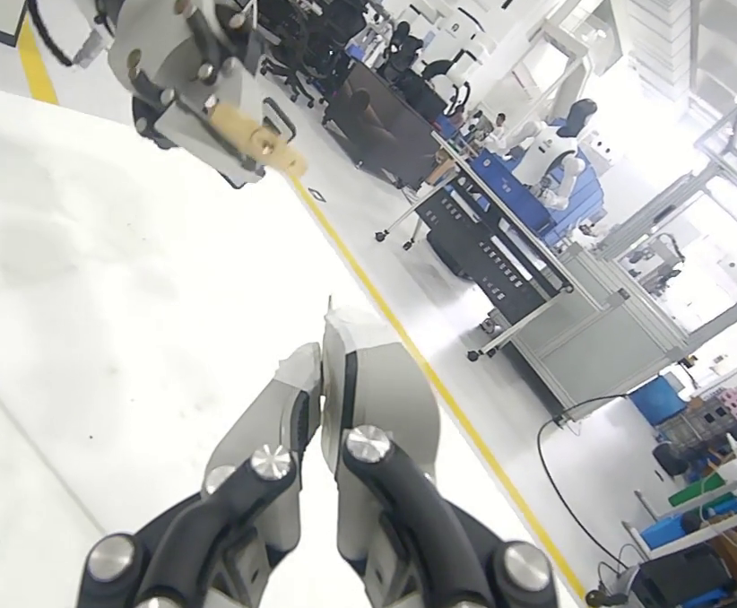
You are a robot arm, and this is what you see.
Between the padlock at 255,142 and pixel 273,257, the one more in the foreground is the padlock at 255,142.
The depth of pixel 537,433 is 2.82 m.
From where the picture was taken, pixel 685,225 is about 2.84 m away.
Out of pixel 715,163 and pixel 418,235, closest to the camera is pixel 715,163.
As far as I can tell, pixel 111,11 is 0.24 m from the camera.
